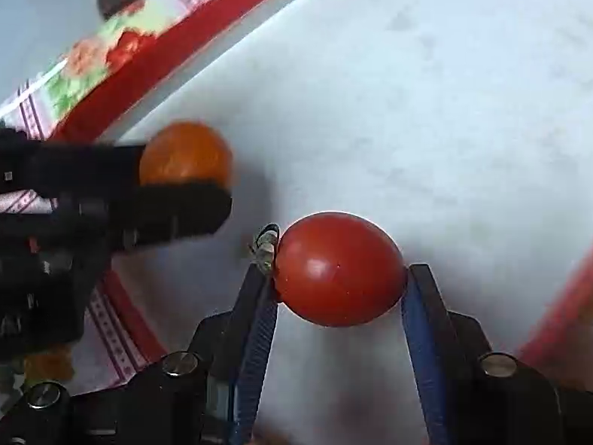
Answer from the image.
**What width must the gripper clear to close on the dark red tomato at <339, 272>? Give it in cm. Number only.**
3.2

